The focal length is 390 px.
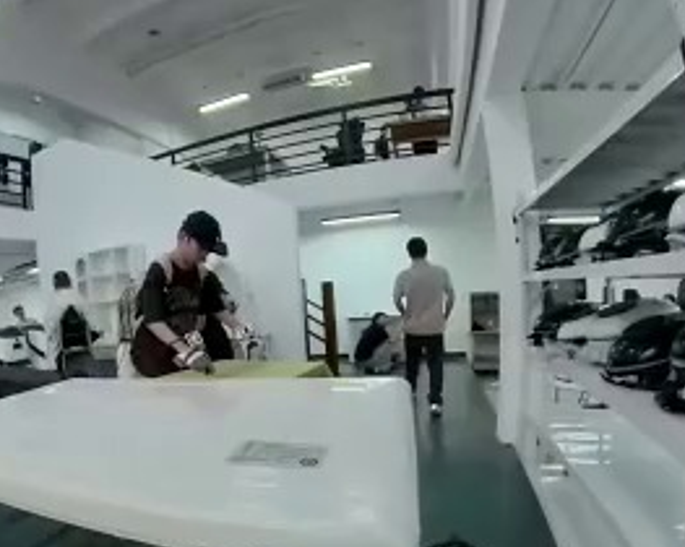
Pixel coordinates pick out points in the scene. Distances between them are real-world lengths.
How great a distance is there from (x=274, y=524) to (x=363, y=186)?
16.424 ft

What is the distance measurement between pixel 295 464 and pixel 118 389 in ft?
0.914

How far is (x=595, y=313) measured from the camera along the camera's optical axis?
176.0 cm

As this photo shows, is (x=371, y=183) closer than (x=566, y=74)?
No

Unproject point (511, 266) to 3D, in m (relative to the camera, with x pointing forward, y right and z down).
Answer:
(2.589, 1.101, -0.066)

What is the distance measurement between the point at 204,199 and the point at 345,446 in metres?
4.050

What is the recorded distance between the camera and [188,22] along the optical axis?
5.153 meters

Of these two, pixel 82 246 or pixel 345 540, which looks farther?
pixel 82 246

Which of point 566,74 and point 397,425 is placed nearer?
point 397,425

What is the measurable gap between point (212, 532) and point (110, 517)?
0.172 feet

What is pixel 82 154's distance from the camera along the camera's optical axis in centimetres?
418.0

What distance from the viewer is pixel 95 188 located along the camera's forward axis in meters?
4.102

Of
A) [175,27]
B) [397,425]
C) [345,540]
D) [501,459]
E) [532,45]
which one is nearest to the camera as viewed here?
[345,540]

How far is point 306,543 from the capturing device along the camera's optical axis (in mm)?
114

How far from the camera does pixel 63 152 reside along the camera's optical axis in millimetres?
4248

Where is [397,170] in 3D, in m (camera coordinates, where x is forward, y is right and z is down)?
(4.931, 0.671, -1.248)

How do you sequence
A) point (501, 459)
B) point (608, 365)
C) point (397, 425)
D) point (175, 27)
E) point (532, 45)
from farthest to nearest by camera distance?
point (175, 27) > point (501, 459) > point (532, 45) > point (608, 365) > point (397, 425)

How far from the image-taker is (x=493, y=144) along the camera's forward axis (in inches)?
105.36

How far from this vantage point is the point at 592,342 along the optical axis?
5.320 feet

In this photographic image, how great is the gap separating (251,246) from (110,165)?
6.743 ft

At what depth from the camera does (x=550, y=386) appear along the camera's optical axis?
2711mm

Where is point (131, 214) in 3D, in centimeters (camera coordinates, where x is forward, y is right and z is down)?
(399.8, -227.6, -72.8)

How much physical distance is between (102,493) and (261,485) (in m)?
0.072
